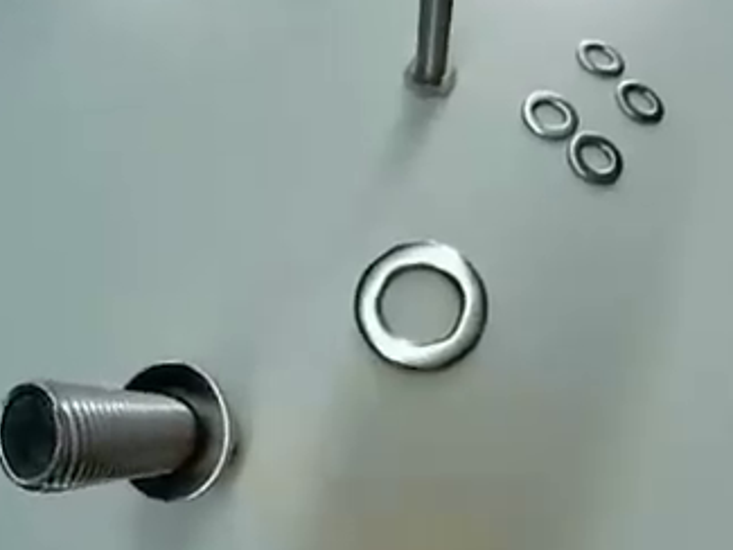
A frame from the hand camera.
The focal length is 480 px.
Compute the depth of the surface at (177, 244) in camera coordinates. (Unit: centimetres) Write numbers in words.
fourteen centimetres
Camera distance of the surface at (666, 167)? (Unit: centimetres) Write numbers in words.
fourteen centimetres
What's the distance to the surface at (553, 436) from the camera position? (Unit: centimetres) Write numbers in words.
eleven centimetres
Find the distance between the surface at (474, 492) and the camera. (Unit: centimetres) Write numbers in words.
eleven centimetres
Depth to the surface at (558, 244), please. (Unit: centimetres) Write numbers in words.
thirteen centimetres
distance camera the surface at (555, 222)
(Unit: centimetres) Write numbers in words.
thirteen centimetres
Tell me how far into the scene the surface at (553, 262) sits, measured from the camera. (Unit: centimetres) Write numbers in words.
thirteen centimetres
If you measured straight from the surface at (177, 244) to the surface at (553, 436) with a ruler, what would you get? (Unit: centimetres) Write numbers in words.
twelve centimetres
